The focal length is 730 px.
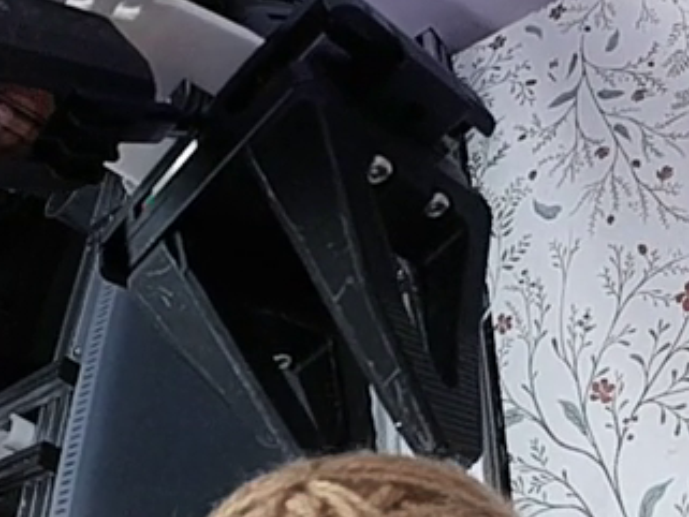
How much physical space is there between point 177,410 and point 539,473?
36.7 cm

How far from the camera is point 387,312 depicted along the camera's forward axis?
0.139m

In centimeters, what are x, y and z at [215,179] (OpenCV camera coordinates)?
(-2.9, -1.8, 16.5)

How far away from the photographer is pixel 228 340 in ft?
0.515

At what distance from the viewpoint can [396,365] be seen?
13.4 centimetres

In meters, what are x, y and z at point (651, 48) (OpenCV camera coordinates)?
(0.239, -0.164, 0.522)

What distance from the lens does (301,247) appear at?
15.0cm

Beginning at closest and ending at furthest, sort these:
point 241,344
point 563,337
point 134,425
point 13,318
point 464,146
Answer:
point 241,344 → point 563,337 → point 464,146 → point 134,425 → point 13,318

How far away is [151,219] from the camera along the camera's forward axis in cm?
17.8

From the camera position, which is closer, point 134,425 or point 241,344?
point 241,344

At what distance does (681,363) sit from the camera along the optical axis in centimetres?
38.1

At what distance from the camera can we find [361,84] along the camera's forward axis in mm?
172

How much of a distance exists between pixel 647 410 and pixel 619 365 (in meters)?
0.035

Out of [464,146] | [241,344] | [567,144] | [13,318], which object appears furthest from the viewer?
[13,318]

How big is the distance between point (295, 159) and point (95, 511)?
0.613m

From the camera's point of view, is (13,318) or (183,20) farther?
(13,318)

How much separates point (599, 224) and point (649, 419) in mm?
147

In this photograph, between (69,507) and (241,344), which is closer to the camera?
(241,344)

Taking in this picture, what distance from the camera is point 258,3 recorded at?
213mm

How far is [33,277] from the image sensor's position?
132.69 inches

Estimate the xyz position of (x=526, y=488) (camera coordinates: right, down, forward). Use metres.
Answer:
(0.106, 0.133, 0.403)

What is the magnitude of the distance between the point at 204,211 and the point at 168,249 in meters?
0.013

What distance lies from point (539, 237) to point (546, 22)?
238mm
